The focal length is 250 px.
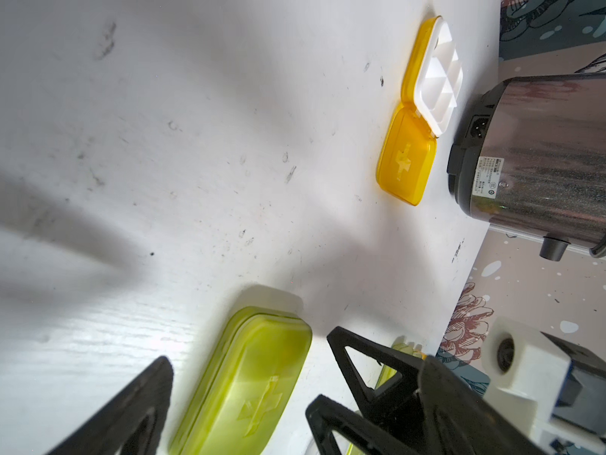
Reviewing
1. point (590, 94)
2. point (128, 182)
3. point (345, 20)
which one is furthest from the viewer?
point (590, 94)

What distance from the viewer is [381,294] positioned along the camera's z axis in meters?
0.323

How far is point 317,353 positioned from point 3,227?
22.9cm

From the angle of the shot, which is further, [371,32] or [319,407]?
[371,32]

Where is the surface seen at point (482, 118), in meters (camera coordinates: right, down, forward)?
(0.228, -0.130, 0.329)

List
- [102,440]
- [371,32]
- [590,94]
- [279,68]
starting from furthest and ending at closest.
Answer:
[590,94]
[371,32]
[279,68]
[102,440]

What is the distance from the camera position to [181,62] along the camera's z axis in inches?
3.80

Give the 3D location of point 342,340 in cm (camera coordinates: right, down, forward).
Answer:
(3.2, 8.5, 21.0)

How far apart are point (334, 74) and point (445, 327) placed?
2.626 feet

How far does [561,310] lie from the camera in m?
0.703

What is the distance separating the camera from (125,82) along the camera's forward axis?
8.6 cm

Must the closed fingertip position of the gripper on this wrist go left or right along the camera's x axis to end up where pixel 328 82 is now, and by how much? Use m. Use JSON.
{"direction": "right", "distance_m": 0.019}

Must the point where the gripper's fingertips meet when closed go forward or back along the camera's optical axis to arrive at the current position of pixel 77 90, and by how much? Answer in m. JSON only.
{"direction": "back", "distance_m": 0.018}

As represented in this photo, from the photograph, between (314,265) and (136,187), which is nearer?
(136,187)

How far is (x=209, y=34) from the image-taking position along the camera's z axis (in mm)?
101

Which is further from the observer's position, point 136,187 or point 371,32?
point 371,32

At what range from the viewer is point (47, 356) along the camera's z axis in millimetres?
93

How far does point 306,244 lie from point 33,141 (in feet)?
0.473

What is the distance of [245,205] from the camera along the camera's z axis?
5.39 inches

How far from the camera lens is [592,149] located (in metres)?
0.264

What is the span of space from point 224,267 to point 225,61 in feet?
0.307

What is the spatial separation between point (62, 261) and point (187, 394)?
0.101 meters

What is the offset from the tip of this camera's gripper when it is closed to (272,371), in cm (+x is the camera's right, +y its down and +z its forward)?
(-1.6, 3.8, 7.0)

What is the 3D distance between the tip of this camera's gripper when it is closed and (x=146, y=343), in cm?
7.5

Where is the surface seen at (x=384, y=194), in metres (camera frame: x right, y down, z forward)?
(0.080, -0.030, 0.254)

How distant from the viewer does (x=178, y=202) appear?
0.364 ft

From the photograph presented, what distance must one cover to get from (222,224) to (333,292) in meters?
0.137
